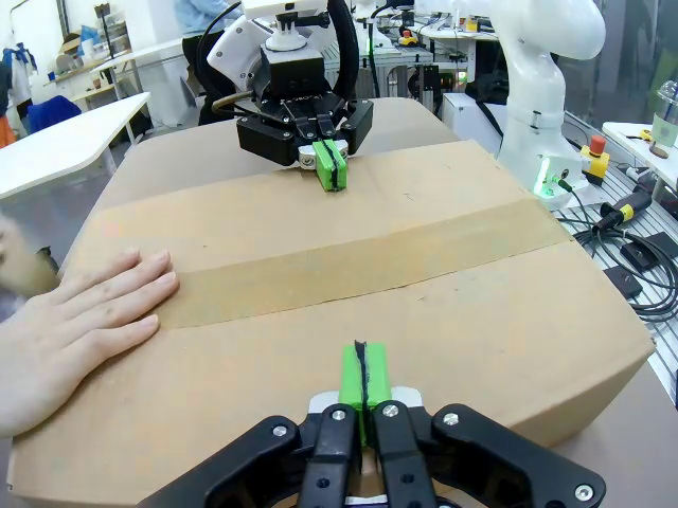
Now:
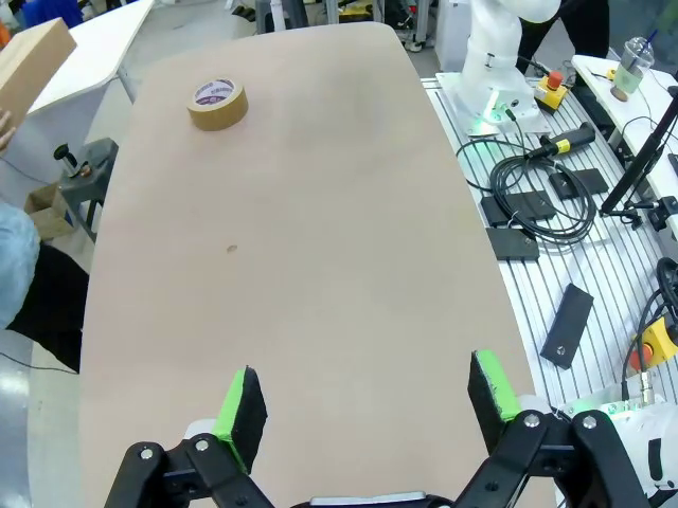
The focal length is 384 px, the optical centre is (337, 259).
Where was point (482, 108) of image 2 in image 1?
[532, 182]
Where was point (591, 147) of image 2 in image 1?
[649, 213]
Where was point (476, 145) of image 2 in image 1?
hidden
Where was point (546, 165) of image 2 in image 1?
[613, 237]
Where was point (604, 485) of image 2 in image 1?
on the gripper
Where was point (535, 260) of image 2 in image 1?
hidden
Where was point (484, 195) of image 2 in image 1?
hidden
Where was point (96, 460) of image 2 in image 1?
out of view
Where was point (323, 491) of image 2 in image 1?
out of view
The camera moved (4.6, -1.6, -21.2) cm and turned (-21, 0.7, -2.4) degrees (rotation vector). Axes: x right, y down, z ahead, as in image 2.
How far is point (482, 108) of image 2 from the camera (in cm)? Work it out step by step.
Match in image 1: (532, 182)
Lens distortion: too large to triangulate
Depth ≈ 78.1 cm
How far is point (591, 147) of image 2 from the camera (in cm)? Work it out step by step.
Match in image 1: (649, 213)
Lens distortion: too large to triangulate
Depth ≈ 77.8 cm
